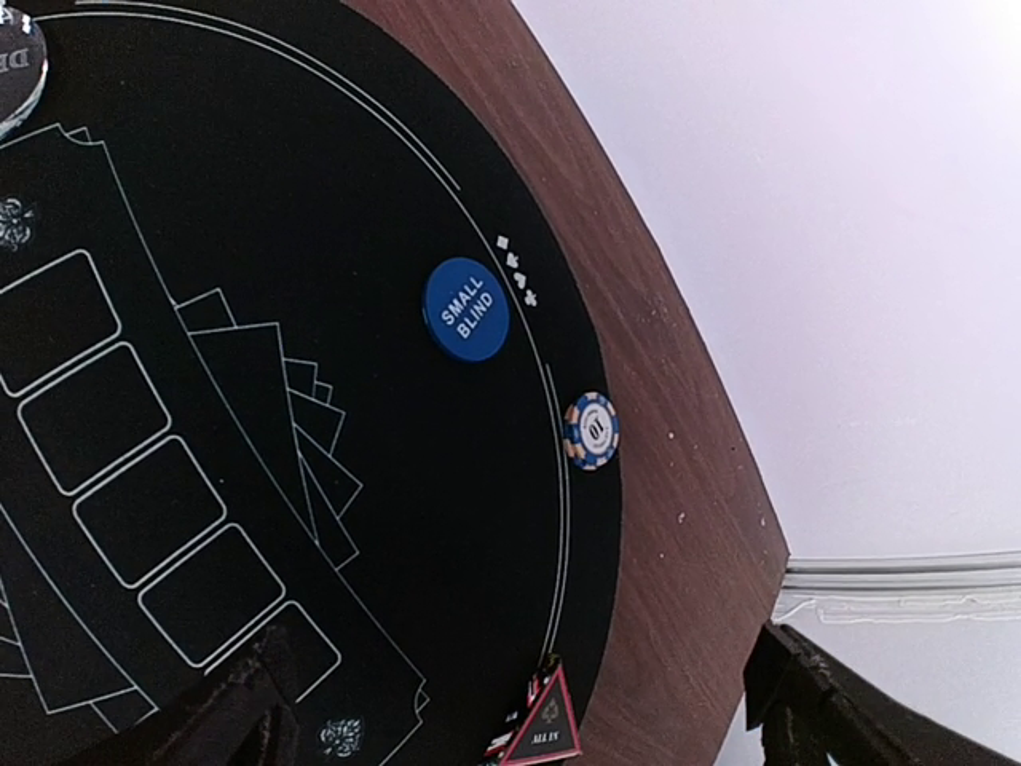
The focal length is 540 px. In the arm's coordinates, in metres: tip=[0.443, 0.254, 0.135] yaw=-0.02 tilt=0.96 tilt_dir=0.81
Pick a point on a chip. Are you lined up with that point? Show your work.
Chip: pixel (591, 422)
Where the gripper would land, going straight down: (300, 588)
Error right in the picture ~ 0.155 m
Error up in the picture ~ 0.076 m
Picture right, in the arm's axes = (cos(yaw), sin(yaw)) = (cos(-0.02), sin(-0.02)) = (1.000, -0.020)
Picture up, in the arm's axes = (-sin(yaw), cos(yaw)) = (0.020, 1.000)
Move = error right * picture right + error up * picture up = 0.155 * (1.000, -0.020) + 0.076 * (0.020, 1.000) = (0.157, 0.073) m
New position = tip + move = (0.443, 0.254) + (0.157, 0.073) = (0.600, 0.327) m
Length of the move = sqrt(0.157**2 + 0.073**2) = 0.173 m
Lined up (within 0.02 m)? 0.173 >= 0.02, so no
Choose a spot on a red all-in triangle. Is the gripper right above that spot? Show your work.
Red all-in triangle: pixel (547, 738)
Where the gripper would land, going straight down: (300, 588)
Error right in the picture ~ 0.122 m
Error up in the picture ~ -0.090 m
Picture right, in the arm's axes = (cos(yaw), sin(yaw)) = (cos(-0.02), sin(-0.02)) = (1.000, -0.020)
Picture up, in the arm's axes = (-sin(yaw), cos(yaw)) = (0.020, 1.000)
Move = error right * picture right + error up * picture up = 0.122 * (1.000, -0.020) + (-0.090) * (0.020, 1.000) = (0.120, -0.092) m
New position = tip + move = (0.443, 0.254) + (0.120, -0.092) = (0.563, 0.162) m
Length of the move = sqrt(0.120**2 + (-0.092)**2) = 0.151 m
Lined up (within 0.02 m)? 0.151 >= 0.02, so no
